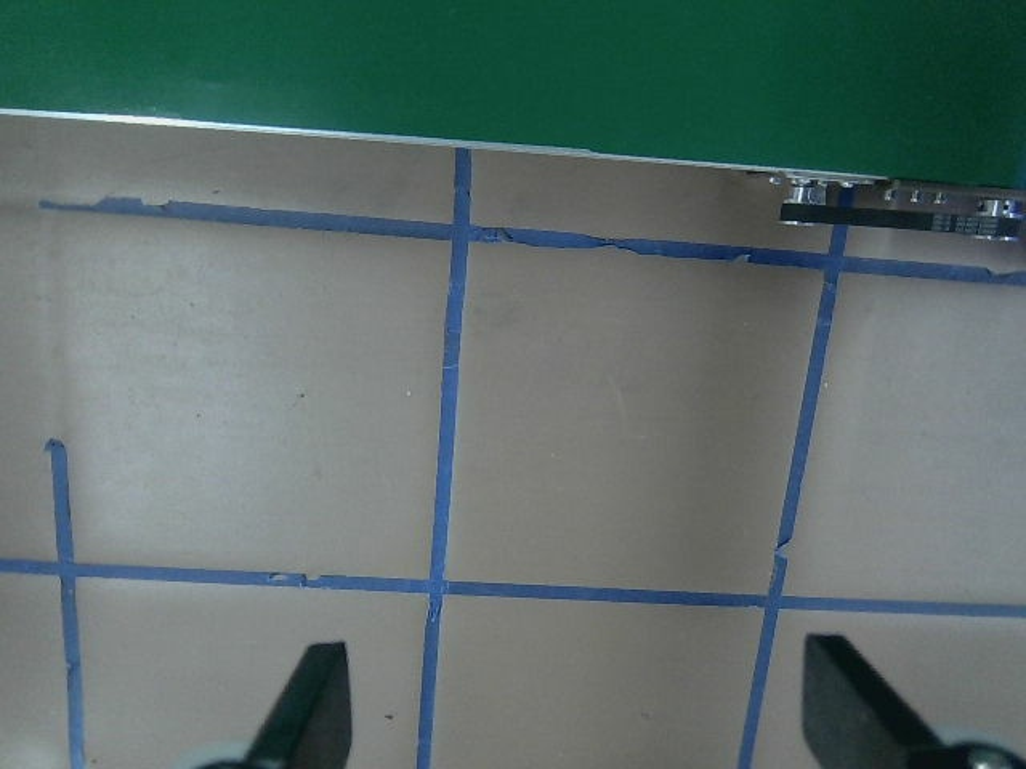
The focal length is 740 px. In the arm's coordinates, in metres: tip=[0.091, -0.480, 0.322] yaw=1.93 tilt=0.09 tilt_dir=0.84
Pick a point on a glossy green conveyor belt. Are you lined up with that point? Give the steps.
Glossy green conveyor belt: at (900, 88)
Where the gripper would land: (514, 387)
Gap right in the image ≈ 0.199 m
Gap up in the image ≈ 0.167 m
Image right, in the arm's axes = (cos(yaw), sin(yaw)) = (cos(1.93), sin(1.93)) = (-0.352, 0.936)
Image up, in the arm's axes = (-sin(yaw), cos(yaw)) = (-0.936, -0.352)
Move = gap right × image right + gap up × image up = 0.199 × (-0.352, 0.936) + 0.167 × (-0.936, -0.352) = (-0.226, 0.127) m
Goal = tip + move = (0.091, -0.480) + (-0.226, 0.127) = (-0.135, -0.353) m
Distance to move = √((-0.226)² + 0.127²) = 0.259 m
Lined up (within 0.02 m)? 0.259 ≥ 0.02, so no
